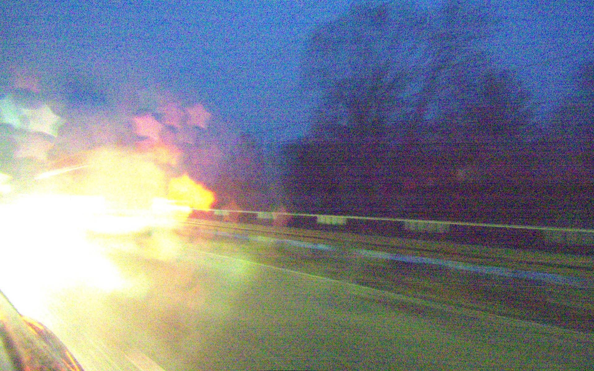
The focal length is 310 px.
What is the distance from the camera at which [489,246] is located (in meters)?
20.9

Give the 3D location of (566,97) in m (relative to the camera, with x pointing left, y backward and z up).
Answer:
(-18.98, -21.33, 5.83)

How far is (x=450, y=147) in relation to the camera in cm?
2555

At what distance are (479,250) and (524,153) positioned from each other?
8.02m

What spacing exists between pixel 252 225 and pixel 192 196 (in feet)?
7.58

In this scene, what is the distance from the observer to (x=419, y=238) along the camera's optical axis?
23643 mm

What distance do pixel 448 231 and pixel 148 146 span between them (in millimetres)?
23301

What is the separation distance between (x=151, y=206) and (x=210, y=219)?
1.36 metres

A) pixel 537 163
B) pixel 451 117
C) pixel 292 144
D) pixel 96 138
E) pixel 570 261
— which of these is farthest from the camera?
pixel 292 144

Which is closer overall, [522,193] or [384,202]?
[522,193]

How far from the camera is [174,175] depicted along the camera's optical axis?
6.06m

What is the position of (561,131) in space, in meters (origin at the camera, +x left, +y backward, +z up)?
(-17.42, -20.00, 3.33)

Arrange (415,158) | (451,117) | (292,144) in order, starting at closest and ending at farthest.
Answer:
(451,117)
(415,158)
(292,144)

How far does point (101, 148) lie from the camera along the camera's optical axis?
5.78 meters

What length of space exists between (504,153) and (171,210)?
100ft

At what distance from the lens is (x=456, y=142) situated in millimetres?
24446

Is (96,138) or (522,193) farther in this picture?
(522,193)

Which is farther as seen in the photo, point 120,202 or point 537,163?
point 537,163

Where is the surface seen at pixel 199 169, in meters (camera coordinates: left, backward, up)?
(1.97, -6.51, 0.31)

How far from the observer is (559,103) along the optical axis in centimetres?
2106

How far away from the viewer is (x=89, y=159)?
614 cm

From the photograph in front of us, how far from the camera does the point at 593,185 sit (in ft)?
57.6

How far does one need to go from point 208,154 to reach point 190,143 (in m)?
0.43
